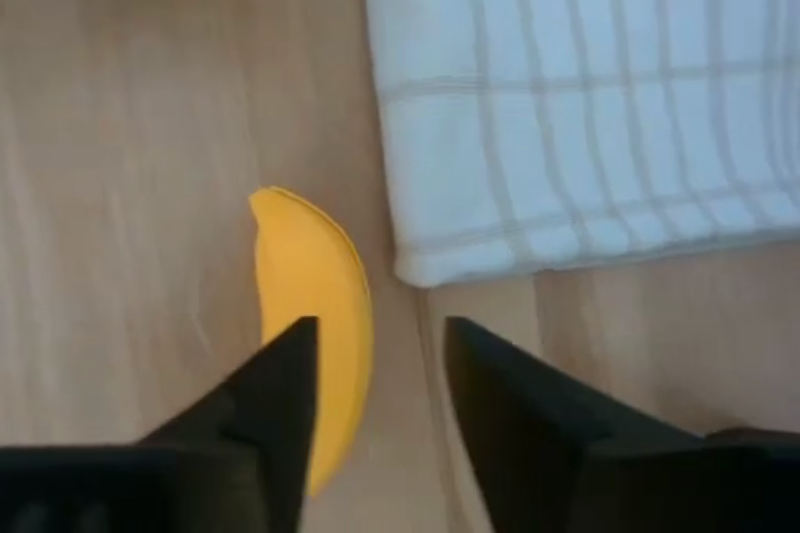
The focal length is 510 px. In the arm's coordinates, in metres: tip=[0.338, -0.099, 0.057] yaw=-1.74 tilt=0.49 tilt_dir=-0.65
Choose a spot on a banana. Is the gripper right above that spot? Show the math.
Banana: pixel (310, 271)
Spot straight below the gripper: (347, 333)
Offset right in the picture ≈ -0.010 m
Offset up in the picture ≈ 0.018 m
Picture right, in the arm's axes = (cos(yaw), sin(yaw)) = (cos(-1.74), sin(-1.74)) = (-0.168, -0.986)
Picture up, in the arm's axes = (-sin(yaw), cos(yaw)) = (0.986, -0.168)
Move = offset right · picture right + offset up · picture up = -0.010 · (-0.168, -0.986) + 0.018 · (0.986, -0.168) = (0.019, 0.007) m
Goal = tip + move = (0.338, -0.099) + (0.019, 0.007) = (0.357, -0.092) m
Distance to move = √(0.019² + 0.007²) = 0.02025 m
Lined up (within 0.02 m)? 0.02025 ≥ 0.02, so no
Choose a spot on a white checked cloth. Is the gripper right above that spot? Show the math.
White checked cloth: pixel (607, 95)
Spot straight below the gripper: (347, 333)
Offset right in the picture ≈ 0.099 m
Offset up in the picture ≈ 0.082 m
Picture right, in the arm's axes = (cos(yaw), sin(yaw)) = (cos(-1.74), sin(-1.74)) = (-0.168, -0.986)
Picture up, in the arm's axes = (-sin(yaw), cos(yaw)) = (0.986, -0.168)
Move = offset right · picture right + offset up · picture up = 0.099 · (-0.168, -0.986) + 0.082 · (0.986, -0.168) = (0.064, -0.111) m
Goal = tip + move = (0.338, -0.099) + (0.064, -0.111) = (0.402, -0.210) m
Distance to move = √(0.064² + (-0.111)²) = 0.128 m
Lined up (within 0.02 m)? 0.128 ≥ 0.02, so no
